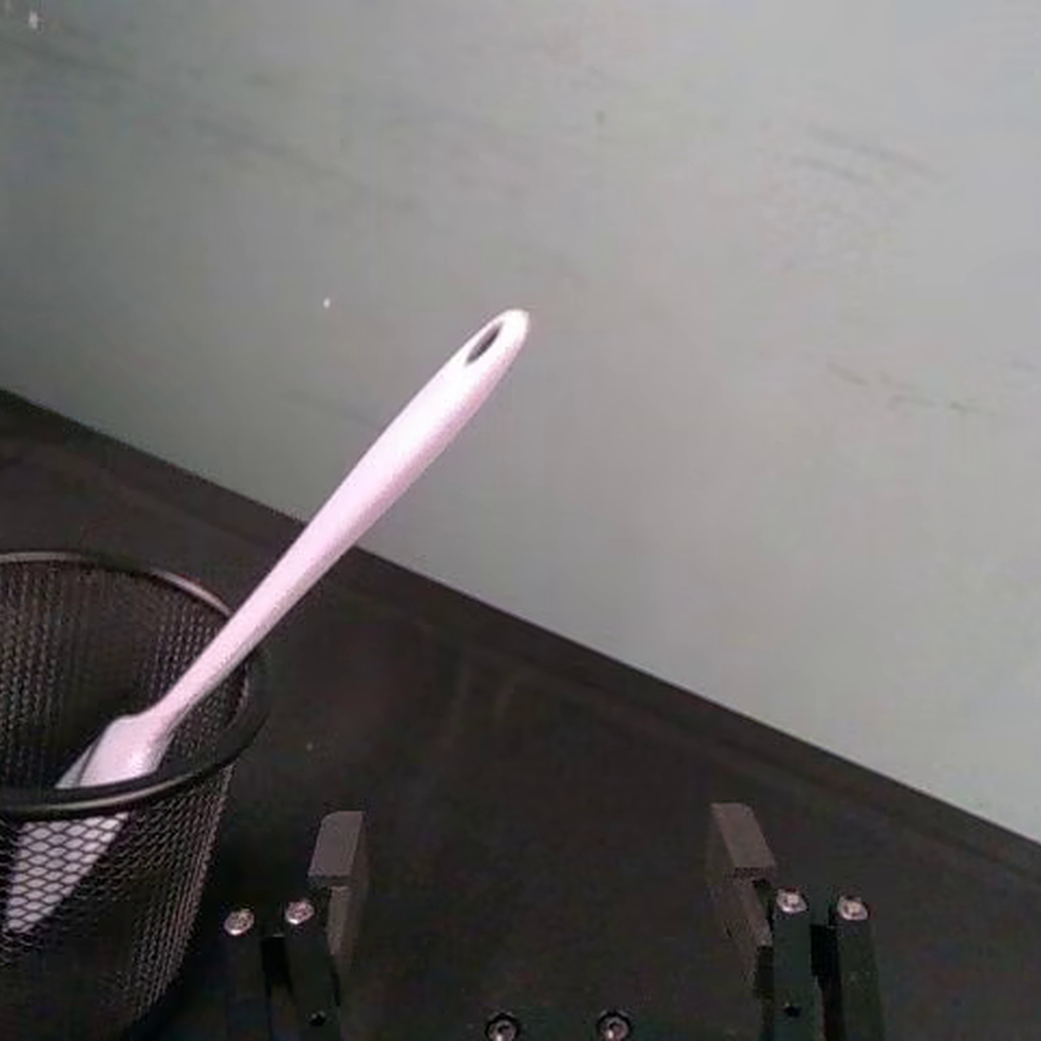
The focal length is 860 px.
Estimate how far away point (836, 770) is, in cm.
41.3
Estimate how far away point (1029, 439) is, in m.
0.635
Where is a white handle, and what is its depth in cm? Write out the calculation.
Location: (443, 406)
Opposite edges: (159, 719), (526, 316)
Size in pixels = √((526 − 159)² + (719 − 316)²) = 545 px
Actual size ≈ 12.9 cm
Depth = focal length × actual size ÷ size in pixels = 860 × 12.9 ÷ 545 = 20.4 cm
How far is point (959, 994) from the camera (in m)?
0.329
